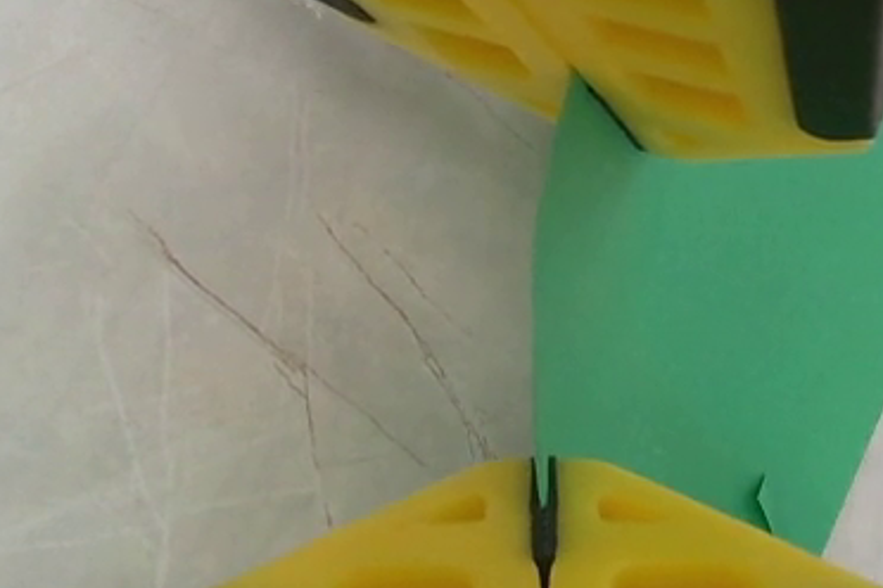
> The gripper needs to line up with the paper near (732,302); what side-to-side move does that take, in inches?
Right 1.1in.
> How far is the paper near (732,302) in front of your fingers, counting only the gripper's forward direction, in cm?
4.7cm.
